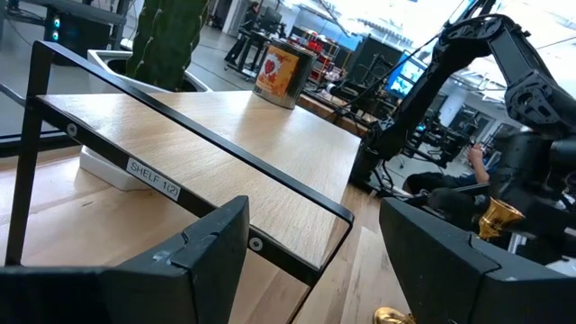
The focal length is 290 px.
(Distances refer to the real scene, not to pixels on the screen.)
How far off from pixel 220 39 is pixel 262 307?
352.3cm

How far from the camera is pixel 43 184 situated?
1.021ft

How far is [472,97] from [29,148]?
10.765 feet

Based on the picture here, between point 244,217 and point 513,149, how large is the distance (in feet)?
1.429

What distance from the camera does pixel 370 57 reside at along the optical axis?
148.1 centimetres

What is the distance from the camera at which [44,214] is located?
28.2 cm

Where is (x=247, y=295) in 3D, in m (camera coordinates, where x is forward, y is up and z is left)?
(0.299, -0.135, 0.045)

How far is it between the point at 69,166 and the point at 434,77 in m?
0.657

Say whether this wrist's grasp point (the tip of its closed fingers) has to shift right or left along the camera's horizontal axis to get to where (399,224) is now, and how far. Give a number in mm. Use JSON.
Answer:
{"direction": "right", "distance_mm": 24}

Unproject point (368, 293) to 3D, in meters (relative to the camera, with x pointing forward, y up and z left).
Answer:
(0.387, -0.173, -0.104)

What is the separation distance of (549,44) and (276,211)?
3760 mm

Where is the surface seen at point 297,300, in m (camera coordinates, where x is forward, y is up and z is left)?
(0.323, -0.151, -0.008)

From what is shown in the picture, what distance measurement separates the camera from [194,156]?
20.0 cm

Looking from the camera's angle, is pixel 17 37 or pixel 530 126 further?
pixel 17 37

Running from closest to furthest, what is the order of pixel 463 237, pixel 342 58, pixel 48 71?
pixel 463 237, pixel 48 71, pixel 342 58

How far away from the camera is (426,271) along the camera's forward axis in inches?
3.05

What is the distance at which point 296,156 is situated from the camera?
288 mm

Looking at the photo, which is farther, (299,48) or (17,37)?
(17,37)

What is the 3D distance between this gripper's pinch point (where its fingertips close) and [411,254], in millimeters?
36

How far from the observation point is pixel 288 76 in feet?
1.466

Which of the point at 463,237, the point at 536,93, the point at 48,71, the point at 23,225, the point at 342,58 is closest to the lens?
the point at 463,237

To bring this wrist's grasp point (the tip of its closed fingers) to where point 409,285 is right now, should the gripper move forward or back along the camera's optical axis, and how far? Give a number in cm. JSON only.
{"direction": "back", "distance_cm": 2.5}

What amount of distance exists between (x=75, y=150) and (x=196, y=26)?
0.234 meters

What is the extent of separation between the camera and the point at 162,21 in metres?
0.309

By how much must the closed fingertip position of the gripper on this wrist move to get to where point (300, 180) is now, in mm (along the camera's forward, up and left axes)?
(128, 6, 2)

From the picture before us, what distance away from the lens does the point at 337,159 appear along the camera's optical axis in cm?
33.6

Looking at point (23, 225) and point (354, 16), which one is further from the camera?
point (354, 16)
